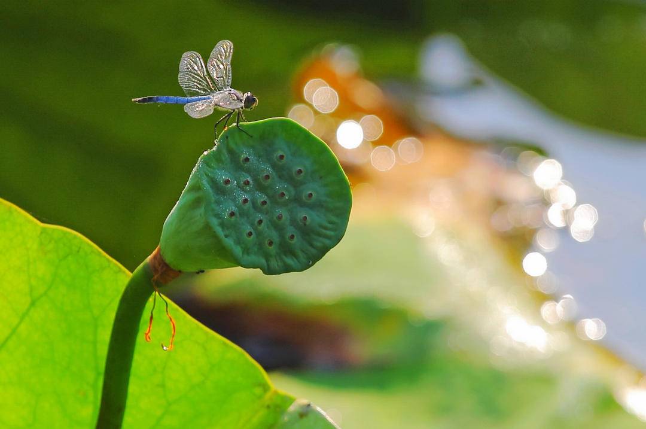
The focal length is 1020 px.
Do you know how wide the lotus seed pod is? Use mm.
59 millimeters or so.
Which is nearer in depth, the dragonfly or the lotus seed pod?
The lotus seed pod sits closer.
